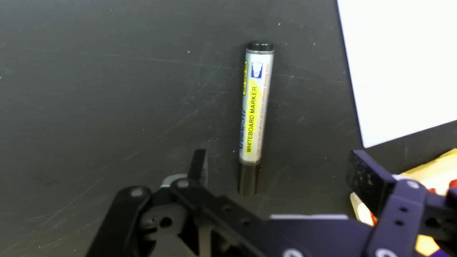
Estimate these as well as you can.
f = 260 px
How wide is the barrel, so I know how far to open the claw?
around 1.8 cm
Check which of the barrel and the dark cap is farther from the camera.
the dark cap
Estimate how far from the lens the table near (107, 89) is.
around 19.6 cm
